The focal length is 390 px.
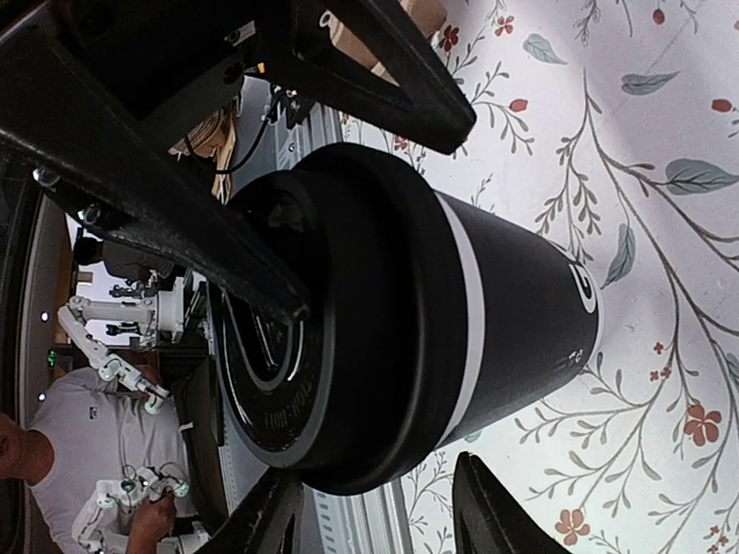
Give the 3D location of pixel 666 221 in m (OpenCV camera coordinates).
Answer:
(0.109, -0.020, 0.117)

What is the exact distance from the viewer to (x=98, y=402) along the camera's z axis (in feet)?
2.686

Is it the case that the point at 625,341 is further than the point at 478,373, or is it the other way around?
the point at 625,341

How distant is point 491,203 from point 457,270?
130 mm

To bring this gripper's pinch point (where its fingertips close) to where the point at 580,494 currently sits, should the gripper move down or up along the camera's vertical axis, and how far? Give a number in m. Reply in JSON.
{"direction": "down", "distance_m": 0.042}

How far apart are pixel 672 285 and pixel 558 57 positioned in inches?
4.62

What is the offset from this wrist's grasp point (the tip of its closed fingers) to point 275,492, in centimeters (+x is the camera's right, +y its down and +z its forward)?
(-2.2, -0.5, -1.8)

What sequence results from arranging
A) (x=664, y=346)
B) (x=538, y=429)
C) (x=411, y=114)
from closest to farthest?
1. (x=411, y=114)
2. (x=664, y=346)
3. (x=538, y=429)

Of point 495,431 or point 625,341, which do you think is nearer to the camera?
point 625,341

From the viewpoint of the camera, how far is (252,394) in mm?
94

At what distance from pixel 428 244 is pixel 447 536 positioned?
0.203 meters

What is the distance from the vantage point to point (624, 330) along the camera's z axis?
130mm

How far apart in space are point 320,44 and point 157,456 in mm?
1039

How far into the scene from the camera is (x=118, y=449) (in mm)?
780

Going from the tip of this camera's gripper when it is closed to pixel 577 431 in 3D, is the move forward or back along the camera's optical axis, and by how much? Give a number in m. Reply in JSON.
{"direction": "forward", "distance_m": 0.047}

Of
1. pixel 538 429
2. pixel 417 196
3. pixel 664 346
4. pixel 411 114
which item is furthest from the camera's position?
pixel 538 429

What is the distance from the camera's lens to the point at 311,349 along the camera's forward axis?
0.071m

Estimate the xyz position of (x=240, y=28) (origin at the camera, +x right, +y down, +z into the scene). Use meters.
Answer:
(-0.043, -0.080, 0.106)

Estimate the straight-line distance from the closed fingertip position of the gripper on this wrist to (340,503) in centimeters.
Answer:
24.2

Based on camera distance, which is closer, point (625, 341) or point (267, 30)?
point (267, 30)

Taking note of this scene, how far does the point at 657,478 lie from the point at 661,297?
0.229 feet

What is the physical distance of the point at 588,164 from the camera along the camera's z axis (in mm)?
145

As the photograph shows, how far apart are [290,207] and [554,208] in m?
0.128

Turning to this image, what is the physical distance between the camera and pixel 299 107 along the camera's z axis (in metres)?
0.391

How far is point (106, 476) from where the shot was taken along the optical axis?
726 millimetres

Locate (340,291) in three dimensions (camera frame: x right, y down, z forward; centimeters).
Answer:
(-0.5, 0.3, 6.6)

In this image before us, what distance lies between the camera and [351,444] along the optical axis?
7.1 centimetres
